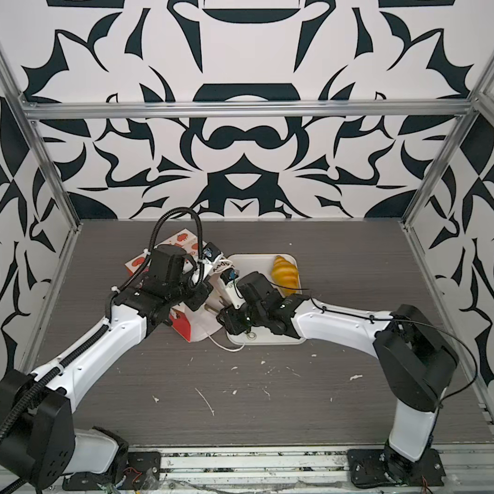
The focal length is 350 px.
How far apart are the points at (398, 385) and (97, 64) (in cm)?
94.8
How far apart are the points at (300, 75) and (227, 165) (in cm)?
32.7
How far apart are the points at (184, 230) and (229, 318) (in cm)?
36.4
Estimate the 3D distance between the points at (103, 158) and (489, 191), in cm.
107.8
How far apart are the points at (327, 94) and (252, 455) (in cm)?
91.3
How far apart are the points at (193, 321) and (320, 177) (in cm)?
62.5
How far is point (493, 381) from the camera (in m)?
0.890
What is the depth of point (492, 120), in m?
0.858
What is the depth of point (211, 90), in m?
0.934
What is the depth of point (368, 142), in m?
1.042
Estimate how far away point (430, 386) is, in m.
0.485
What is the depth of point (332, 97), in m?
0.946
